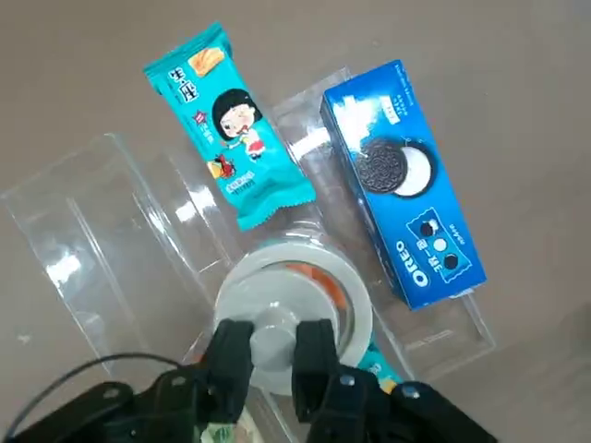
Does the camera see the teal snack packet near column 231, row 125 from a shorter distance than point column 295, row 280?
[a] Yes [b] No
[b] No

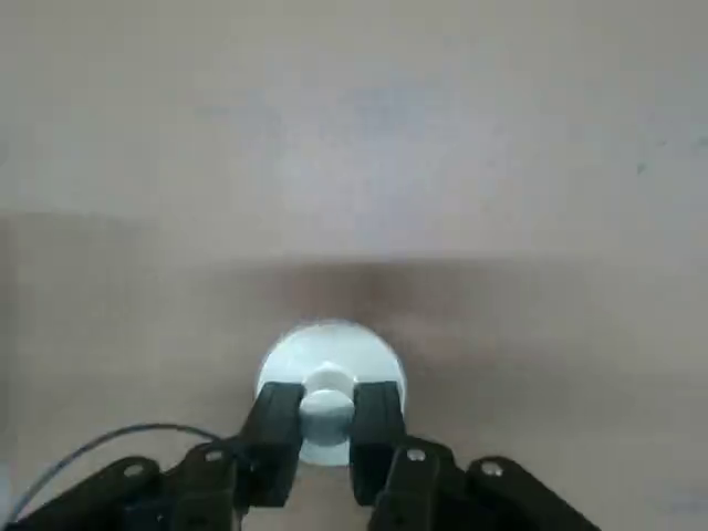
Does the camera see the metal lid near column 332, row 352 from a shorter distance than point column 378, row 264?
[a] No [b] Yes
[b] Yes

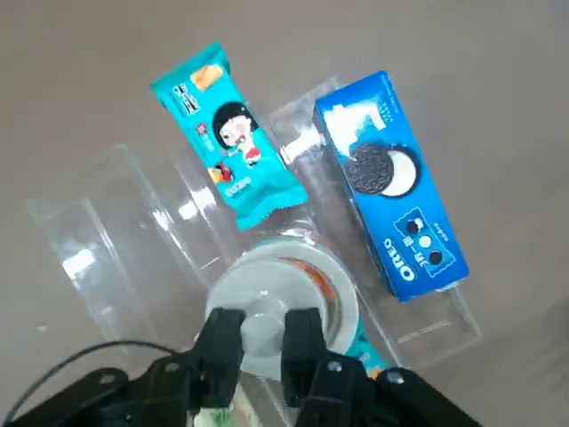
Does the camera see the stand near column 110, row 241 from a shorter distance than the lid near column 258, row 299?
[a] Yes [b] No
[b] No

